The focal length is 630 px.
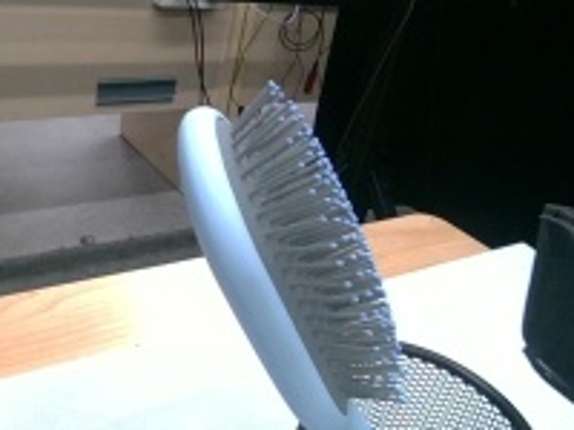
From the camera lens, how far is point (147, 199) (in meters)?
1.789

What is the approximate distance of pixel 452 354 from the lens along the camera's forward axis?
44.6cm

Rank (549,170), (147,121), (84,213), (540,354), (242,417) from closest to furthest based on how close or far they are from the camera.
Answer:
(540,354) < (242,417) < (549,170) < (84,213) < (147,121)

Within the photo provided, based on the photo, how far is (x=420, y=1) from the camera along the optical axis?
1374 mm

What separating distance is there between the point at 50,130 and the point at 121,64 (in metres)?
0.751

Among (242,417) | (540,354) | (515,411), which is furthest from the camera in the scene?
(242,417)

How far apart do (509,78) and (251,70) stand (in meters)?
0.610

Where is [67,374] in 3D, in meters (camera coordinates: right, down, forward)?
(-0.124, 0.090, 0.340)

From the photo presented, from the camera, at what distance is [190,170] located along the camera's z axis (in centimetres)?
16.2

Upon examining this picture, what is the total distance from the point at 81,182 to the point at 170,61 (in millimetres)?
527

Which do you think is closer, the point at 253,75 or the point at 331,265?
the point at 331,265

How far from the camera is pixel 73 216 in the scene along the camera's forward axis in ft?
5.309

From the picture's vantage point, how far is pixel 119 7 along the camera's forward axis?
4.342 ft

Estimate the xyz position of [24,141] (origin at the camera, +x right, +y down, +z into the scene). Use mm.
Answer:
(-854, -239, 1916)

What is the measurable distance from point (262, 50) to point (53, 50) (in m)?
0.559

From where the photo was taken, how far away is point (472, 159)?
5.202 feet

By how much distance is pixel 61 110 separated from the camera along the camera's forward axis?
4.533 feet

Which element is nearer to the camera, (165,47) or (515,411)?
(515,411)

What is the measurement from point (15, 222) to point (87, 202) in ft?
0.747

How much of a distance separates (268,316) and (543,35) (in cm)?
140.5

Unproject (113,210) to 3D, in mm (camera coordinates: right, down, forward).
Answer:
(-487, -12, 1693)

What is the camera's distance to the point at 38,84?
131.3 centimetres

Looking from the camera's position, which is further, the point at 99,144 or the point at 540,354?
the point at 99,144
